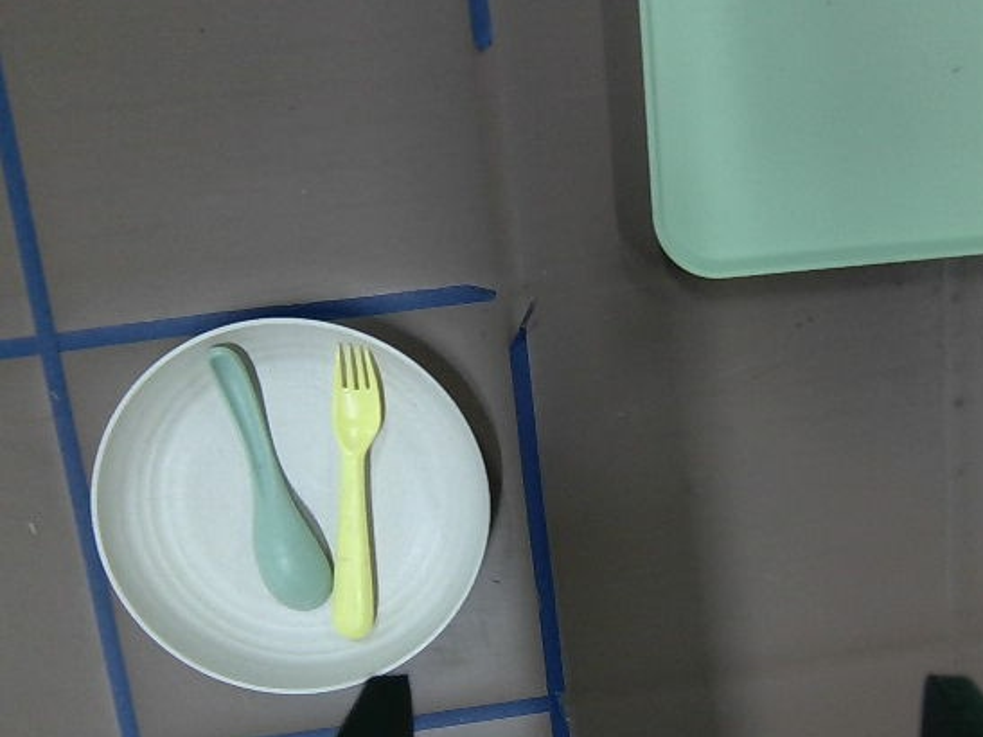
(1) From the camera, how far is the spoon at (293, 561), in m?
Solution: 0.467m.
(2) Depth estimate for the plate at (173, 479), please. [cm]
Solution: 46.1cm.
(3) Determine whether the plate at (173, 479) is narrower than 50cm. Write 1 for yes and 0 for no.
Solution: 1
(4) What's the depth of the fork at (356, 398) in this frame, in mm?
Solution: 454mm.
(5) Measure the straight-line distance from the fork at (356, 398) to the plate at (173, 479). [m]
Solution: 0.112m.
